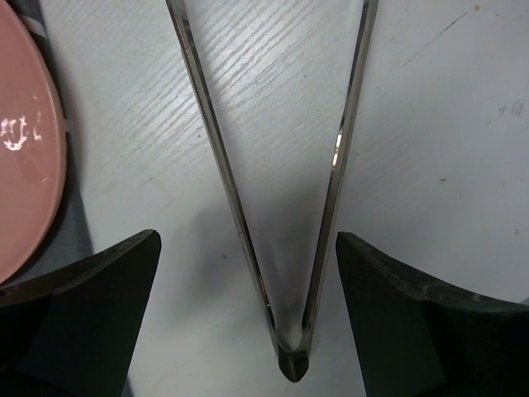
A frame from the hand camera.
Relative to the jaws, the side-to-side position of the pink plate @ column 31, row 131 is 117 millimetres left.
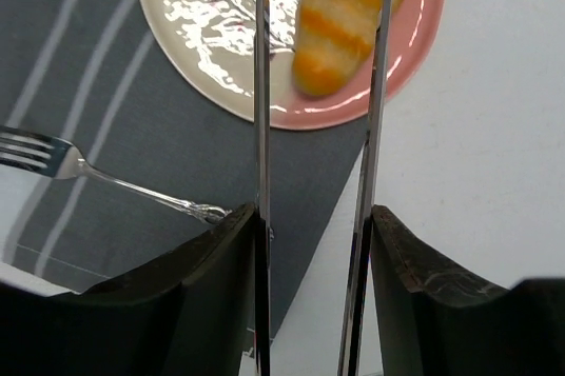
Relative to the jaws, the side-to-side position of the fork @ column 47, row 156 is 181 millimetres left.
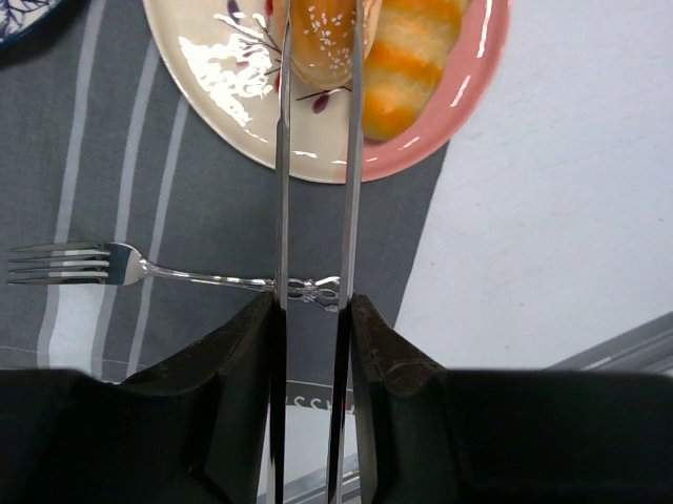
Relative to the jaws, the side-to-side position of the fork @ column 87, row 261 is 137 millimetres left.
